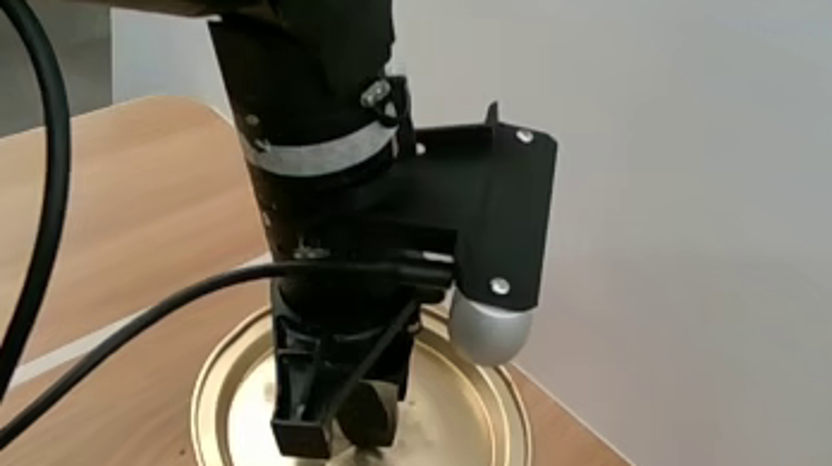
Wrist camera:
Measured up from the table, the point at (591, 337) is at 6.7 cm.
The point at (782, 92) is 27.8 cm above the table.
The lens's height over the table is 47.8 cm.
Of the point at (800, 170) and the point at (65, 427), the point at (65, 427) is lower.
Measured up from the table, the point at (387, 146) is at 28.3 cm.
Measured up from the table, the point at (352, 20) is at 33.4 cm.
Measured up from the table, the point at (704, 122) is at 24.1 cm.
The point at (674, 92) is 24.7 cm above the table.
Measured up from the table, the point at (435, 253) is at 25.5 cm.
